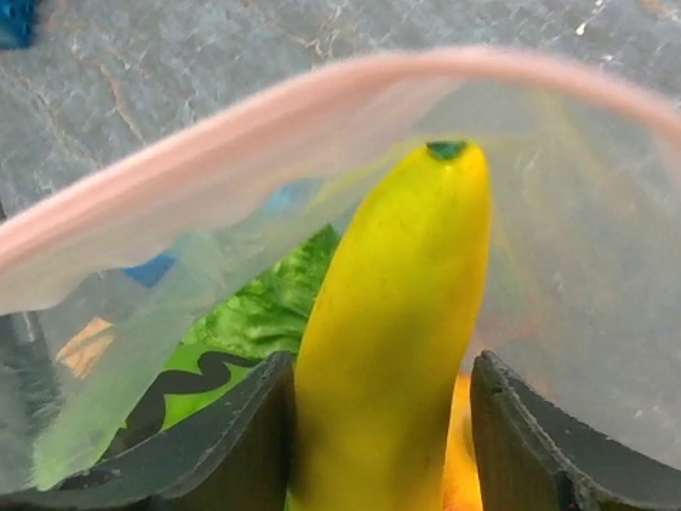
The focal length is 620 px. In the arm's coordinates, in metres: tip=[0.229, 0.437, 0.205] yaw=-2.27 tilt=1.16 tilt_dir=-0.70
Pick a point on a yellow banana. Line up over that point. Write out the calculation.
Yellow banana: pixel (399, 297)
Where the gripper would land: (383, 362)
Error right in the image ≈ 0.004 m
Error up in the image ≈ 0.006 m
Image right, in the arm's axes = (cos(yaw), sin(yaw)) = (cos(-2.27), sin(-2.27)) = (-0.644, -0.765)
Image up, in the arm's axes = (-sin(yaw), cos(yaw)) = (0.765, -0.644)
Move = error right · image right + error up · image up = 0.004 · (-0.644, -0.765) + 0.006 · (0.765, -0.644) = (0.002, -0.007) m
Goal = tip + move = (0.229, 0.437) + (0.002, -0.007) = (0.231, 0.430) m
Distance to move = √(0.002² + (-0.007)²) = 0.007 m
Lined up already (within 0.02 m)? 0.007 < 0.02, so yes
